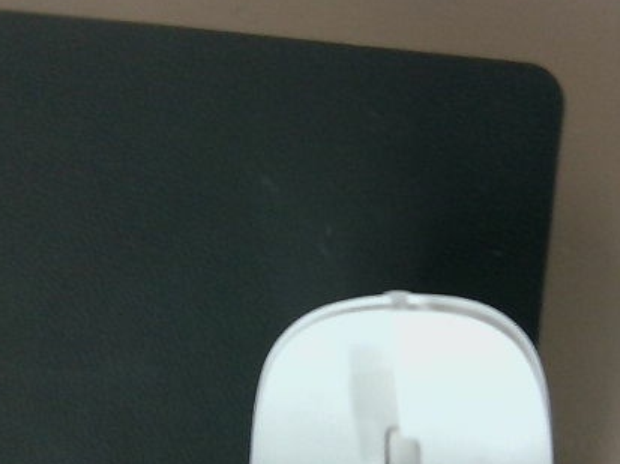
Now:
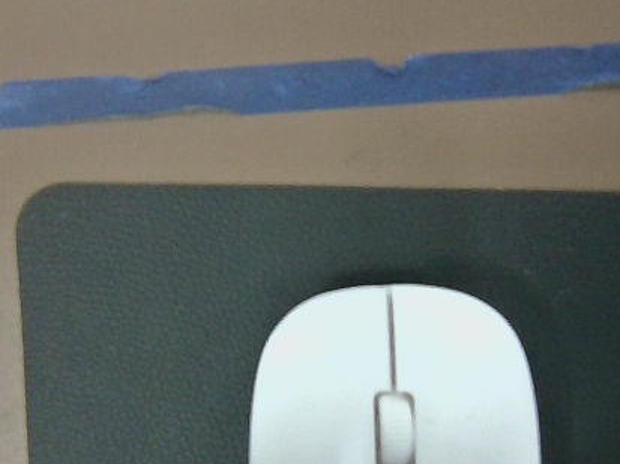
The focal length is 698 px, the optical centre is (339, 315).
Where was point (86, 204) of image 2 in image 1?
[13, 31]
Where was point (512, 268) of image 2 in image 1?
[362, 110]
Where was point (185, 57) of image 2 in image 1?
out of view
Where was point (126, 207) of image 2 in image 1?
[47, 36]
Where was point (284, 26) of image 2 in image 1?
out of view
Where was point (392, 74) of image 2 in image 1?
out of view
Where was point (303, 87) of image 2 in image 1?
out of view
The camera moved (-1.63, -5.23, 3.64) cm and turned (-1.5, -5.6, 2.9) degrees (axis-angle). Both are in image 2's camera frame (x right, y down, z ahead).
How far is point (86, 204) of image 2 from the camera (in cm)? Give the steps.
Same point in image 1: (13, 31)
Lens distortion: small
Without the rotation = (13, 31) rotated by (1.5, 5.6, -2.9) degrees = (76, 36)
Shift in y = 36 - 204 = -168 px
Pixels from centre = 36 - 315 = -279 px
Depth = (focal length * move down - pixels from centre * move ahead) / shift = (698 * (-5.23) - (-279) * 3.64) / (-168) = (-3650.54 - (-1015.56)) / (-168) = -2634.98 / (-168) = 15.7 cm
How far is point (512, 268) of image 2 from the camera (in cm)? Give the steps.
Same point in image 1: (362, 110)
Lens distortion: small
Without the rotation = (362, 110) rotated by (1.5, 5.6, -2.9) degrees = (420, 86)
Shift in y = 86 - 268 = -182 px
Pixels from centre = 86 - 315 = -229 px
Depth = (focal length * move down - pixels from centre * move ahead) / shift = (698 * (-5.23) - (-229) * 3.64) / (-182) = (-3650.54 - (-833.56)) / (-182) = -2816.98 / (-182) = 15.5 cm
